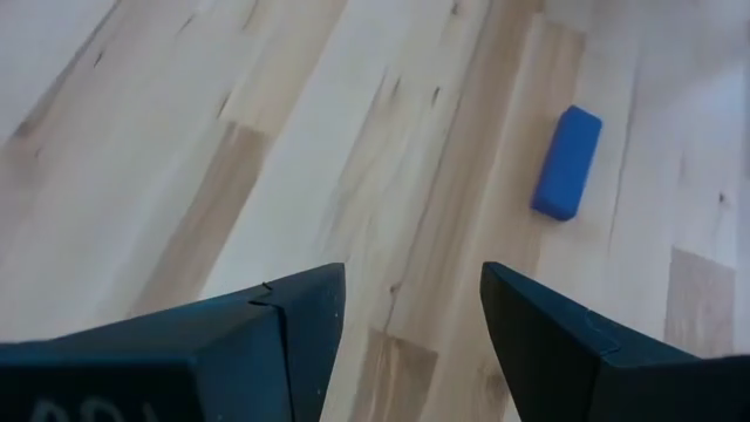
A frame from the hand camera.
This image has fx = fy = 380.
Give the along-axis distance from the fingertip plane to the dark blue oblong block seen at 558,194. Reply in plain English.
The forward offset of the dark blue oblong block seen at 558,194 from the gripper's fingertips along the tool axis is 12.7 centimetres.
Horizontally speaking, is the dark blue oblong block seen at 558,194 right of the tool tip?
yes
